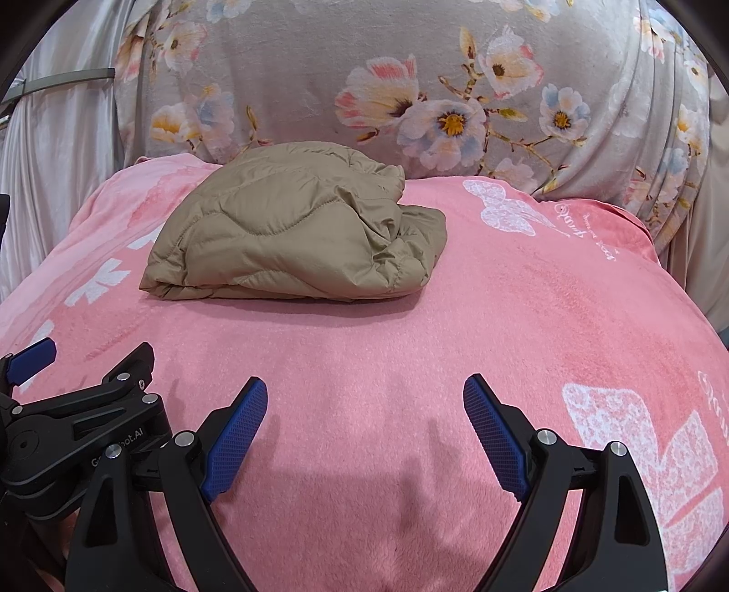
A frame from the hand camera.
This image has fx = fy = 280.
Query: What's the depth of the point at (283, 221) in this frame?
Result: 204 mm
Query: What's the depth of the point at (248, 444) in this frame?
Result: 91 mm
Query: What's the depth of the point at (559, 326) in this frame?
Result: 231 mm
Query: What's the depth of the point at (334, 458) in this frame?
Result: 136 mm
Query: What's the depth of the point at (358, 532) in this frame?
Result: 103 mm
Query: What's the depth of the point at (377, 65) in this frame?
Result: 426 mm
